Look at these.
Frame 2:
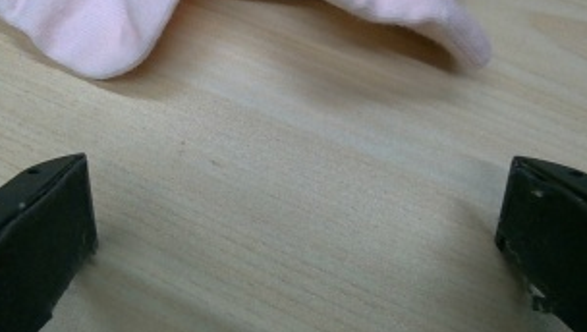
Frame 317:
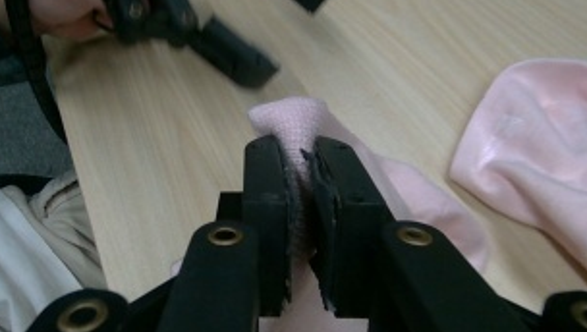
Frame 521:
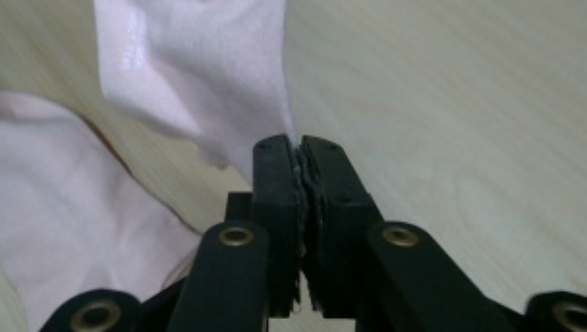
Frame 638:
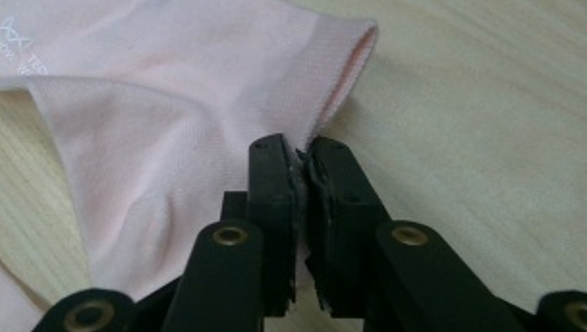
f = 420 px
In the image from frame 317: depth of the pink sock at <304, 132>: 10.2 centimetres
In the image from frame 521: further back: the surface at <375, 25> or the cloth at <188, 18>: the surface at <375, 25>
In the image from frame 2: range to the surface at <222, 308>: 9.5 centimetres
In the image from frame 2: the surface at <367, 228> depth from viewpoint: 10.5 centimetres
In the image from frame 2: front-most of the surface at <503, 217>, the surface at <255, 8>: the surface at <503, 217>
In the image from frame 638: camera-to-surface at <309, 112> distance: 9.7 centimetres
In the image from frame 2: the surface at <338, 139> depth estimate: 11.5 centimetres
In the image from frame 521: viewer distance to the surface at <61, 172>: 20.6 centimetres
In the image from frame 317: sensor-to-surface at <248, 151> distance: 9.5 centimetres
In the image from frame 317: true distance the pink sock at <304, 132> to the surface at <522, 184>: 15.5 centimetres
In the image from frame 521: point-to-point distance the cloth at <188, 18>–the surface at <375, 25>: 17.7 centimetres
